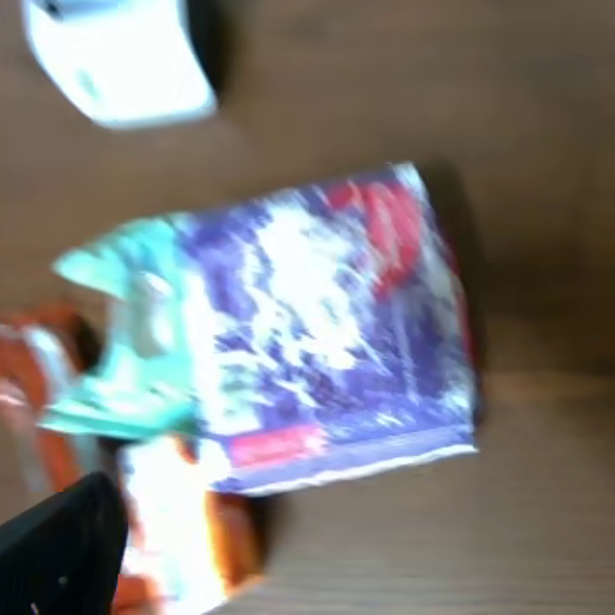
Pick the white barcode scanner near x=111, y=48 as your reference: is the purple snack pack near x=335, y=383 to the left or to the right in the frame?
Right.

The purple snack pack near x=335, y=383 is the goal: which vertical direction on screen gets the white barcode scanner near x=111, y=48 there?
Down.

